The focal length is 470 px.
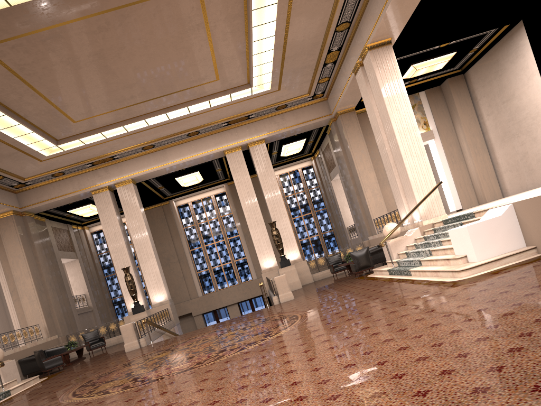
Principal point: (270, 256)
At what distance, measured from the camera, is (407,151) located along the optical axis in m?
13.2

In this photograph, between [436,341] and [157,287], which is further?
[157,287]

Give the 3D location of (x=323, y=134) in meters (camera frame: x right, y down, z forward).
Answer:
(2.53, -5.82, 22.16)

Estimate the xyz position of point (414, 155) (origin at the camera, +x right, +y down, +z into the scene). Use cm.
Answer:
(411, -286, 1323)

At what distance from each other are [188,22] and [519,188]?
13734mm

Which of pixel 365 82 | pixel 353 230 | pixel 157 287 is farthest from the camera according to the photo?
pixel 353 230

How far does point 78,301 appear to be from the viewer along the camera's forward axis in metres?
22.9

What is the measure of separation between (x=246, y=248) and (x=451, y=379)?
75.5 feet

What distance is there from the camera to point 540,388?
111 inches

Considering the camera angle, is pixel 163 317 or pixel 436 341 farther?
pixel 163 317

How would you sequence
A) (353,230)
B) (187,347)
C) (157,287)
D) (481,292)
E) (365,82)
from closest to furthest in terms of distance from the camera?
1. (481,292)
2. (187,347)
3. (365,82)
4. (157,287)
5. (353,230)

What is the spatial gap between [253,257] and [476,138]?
12.8m

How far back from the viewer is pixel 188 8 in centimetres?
1080

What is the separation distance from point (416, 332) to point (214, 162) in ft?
57.6

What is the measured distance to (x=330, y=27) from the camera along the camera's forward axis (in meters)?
13.5

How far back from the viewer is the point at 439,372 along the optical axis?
12.0ft

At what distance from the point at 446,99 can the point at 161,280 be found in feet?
46.7

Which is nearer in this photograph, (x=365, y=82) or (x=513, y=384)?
(x=513, y=384)

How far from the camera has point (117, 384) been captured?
8.27 metres

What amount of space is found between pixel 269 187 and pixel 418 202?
777 cm

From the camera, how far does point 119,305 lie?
2650 centimetres

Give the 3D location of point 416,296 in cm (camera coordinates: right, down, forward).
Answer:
(238, 65, 763)

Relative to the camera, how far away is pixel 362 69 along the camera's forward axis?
47.0 ft
